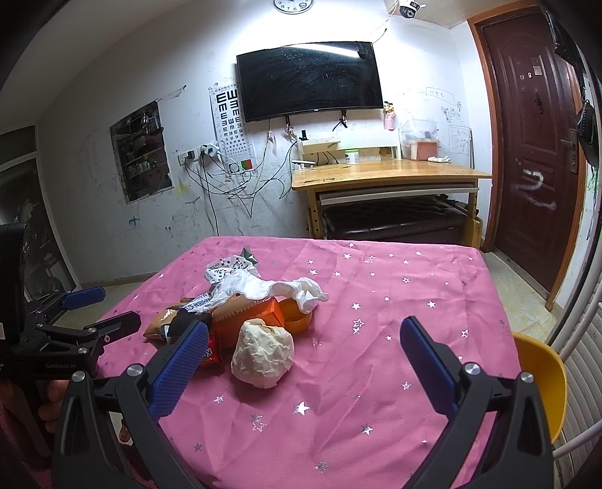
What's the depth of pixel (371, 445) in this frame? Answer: 13.4 centimetres
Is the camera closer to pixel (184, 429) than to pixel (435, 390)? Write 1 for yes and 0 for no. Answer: 0
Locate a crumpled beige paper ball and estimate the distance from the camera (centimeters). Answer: (262, 353), 18.4 centimetres
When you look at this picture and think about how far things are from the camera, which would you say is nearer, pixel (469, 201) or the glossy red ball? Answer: There isn't a glossy red ball in this view.
